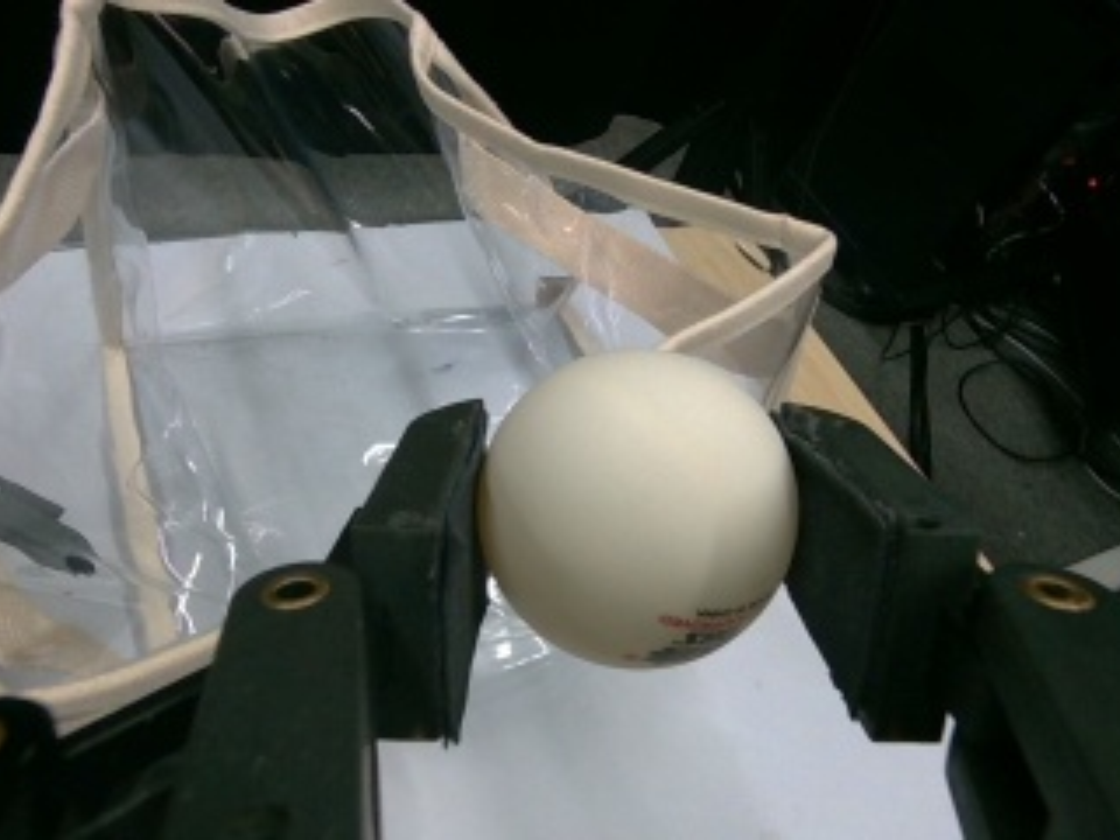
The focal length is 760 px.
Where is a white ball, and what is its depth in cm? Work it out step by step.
Pixel: (635, 509)
Endpoints: (481, 509), (796, 509)
Span in pixels = 796 − 481 = 315 px
Actual span ≈ 3.7 cm
Distance = focal length × actual span ÷ span in pixels = 760 × 3.7 ÷ 315 = 8.9 cm
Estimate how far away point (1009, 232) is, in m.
1.679
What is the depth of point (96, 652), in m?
0.175
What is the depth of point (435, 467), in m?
0.085
